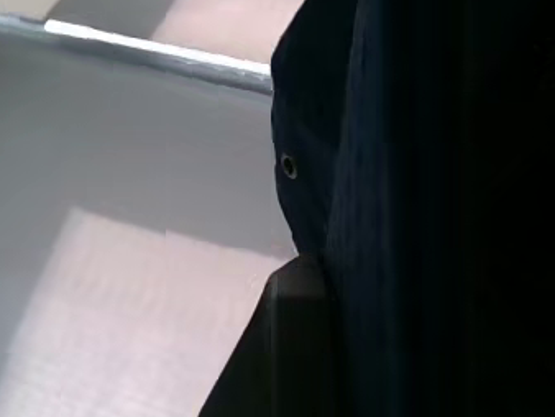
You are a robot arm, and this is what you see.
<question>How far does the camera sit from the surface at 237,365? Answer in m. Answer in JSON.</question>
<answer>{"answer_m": 0.072}</answer>
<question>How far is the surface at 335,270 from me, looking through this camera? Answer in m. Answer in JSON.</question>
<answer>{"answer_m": 0.079}</answer>
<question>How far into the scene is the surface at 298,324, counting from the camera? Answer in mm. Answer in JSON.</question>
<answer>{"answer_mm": 73}</answer>
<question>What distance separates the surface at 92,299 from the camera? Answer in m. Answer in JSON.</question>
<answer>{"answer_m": 0.718}</answer>
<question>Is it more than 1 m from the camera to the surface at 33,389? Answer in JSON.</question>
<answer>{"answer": false}</answer>
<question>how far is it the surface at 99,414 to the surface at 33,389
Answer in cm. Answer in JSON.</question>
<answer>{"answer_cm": 7.9}</answer>
